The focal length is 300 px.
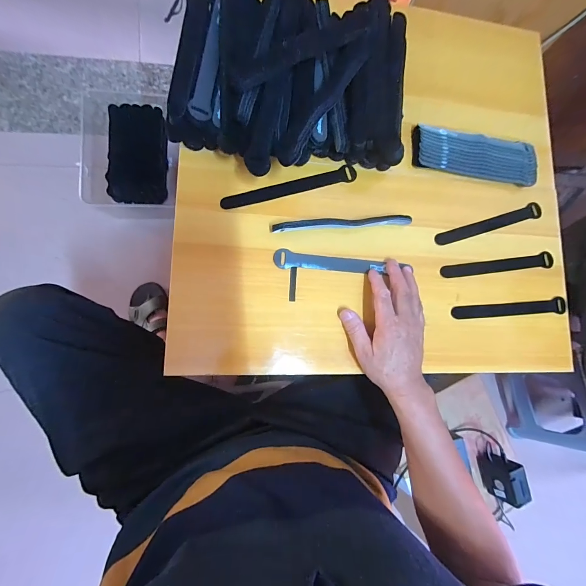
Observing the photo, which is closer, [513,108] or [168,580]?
[168,580]

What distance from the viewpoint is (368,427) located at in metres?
0.462

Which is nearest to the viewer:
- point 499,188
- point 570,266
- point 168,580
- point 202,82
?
point 168,580

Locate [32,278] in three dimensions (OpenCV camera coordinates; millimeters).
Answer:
(-695, -38, 805)

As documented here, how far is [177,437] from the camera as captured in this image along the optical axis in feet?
1.295

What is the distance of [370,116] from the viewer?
384mm

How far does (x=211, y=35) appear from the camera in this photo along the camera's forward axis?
0.372 meters

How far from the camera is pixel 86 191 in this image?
33.15 inches

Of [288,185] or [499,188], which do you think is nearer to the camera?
[288,185]

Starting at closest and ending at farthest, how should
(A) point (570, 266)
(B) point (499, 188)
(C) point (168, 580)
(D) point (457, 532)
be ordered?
(C) point (168, 580) → (D) point (457, 532) → (B) point (499, 188) → (A) point (570, 266)

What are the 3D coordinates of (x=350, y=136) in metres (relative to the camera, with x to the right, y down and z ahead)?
(0.074, -0.202, 0.389)

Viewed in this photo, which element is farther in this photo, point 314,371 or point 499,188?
point 499,188

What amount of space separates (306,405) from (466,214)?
1.269ft

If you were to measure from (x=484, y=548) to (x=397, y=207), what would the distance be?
16.61 inches

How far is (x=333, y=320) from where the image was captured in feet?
1.352

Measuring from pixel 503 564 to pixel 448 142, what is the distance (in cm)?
53.1

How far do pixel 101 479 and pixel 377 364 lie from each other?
376mm

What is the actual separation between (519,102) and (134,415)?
767 millimetres

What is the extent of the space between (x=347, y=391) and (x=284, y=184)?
1.072 ft

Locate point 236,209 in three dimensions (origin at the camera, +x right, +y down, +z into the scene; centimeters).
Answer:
(-7.6, -11.2, 40.6)

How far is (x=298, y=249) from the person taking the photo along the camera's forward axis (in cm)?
41.5

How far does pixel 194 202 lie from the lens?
1.275 ft

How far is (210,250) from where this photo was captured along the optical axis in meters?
0.379
